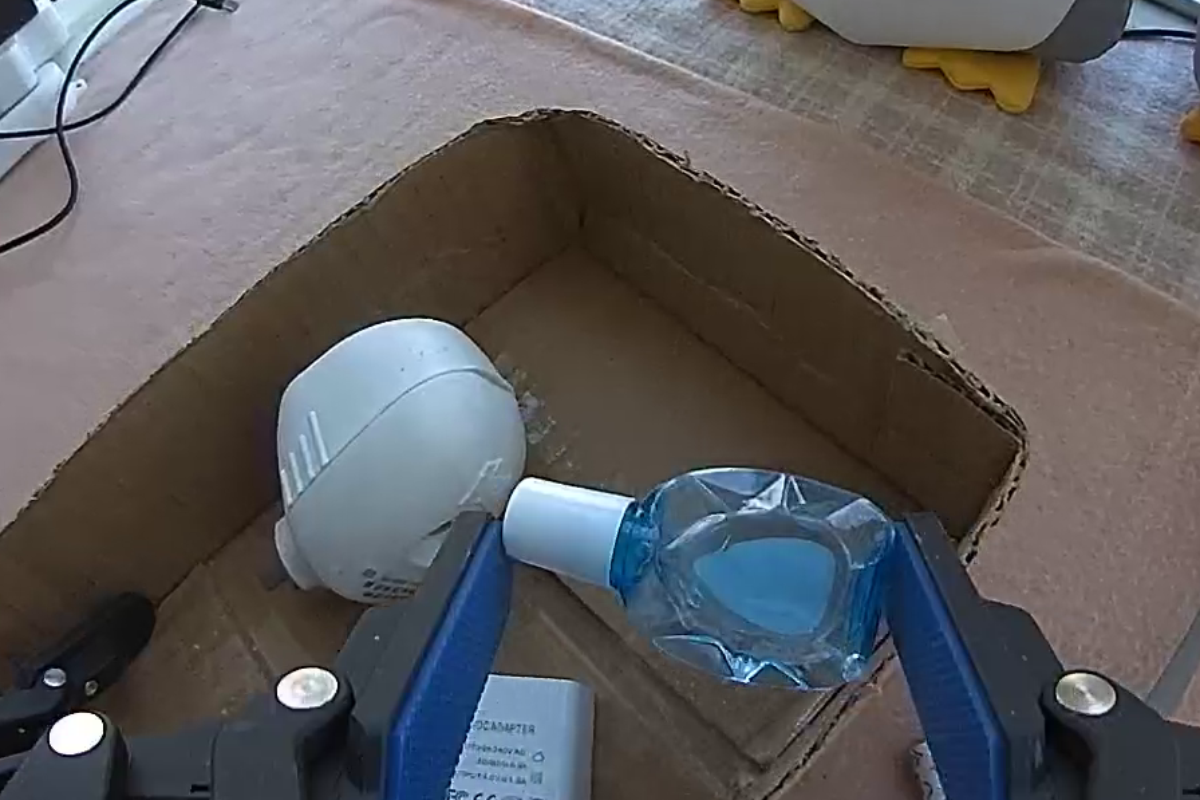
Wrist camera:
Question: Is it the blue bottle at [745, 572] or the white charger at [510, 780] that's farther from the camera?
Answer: The white charger

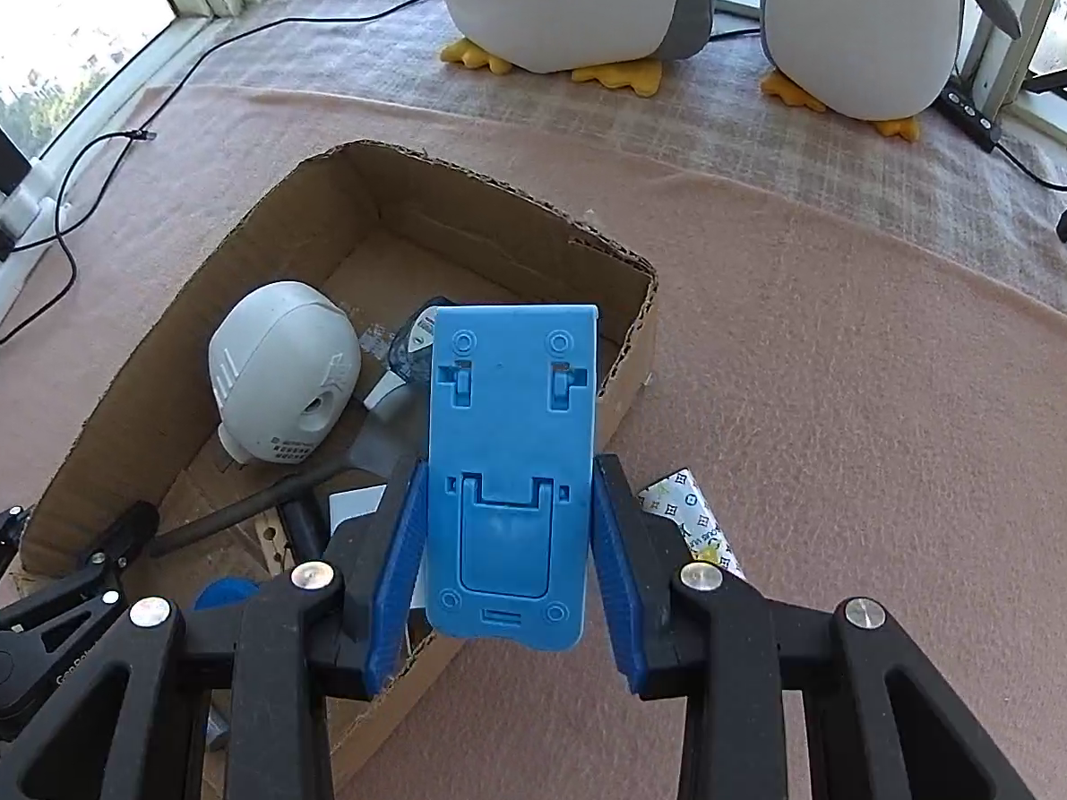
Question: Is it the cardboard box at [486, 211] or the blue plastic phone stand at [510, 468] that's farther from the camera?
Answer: The cardboard box

